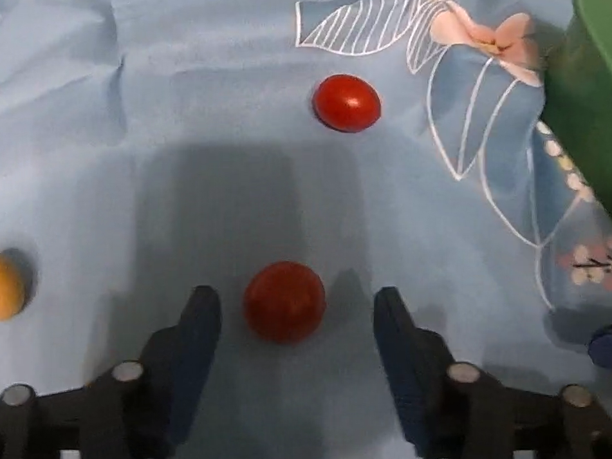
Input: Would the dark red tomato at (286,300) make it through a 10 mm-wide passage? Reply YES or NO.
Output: NO.
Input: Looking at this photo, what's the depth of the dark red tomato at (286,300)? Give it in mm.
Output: 120 mm, roughly.
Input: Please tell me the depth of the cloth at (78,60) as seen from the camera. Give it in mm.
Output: Maybe 141 mm.
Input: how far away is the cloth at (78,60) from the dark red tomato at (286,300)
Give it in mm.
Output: Approximately 130 mm.
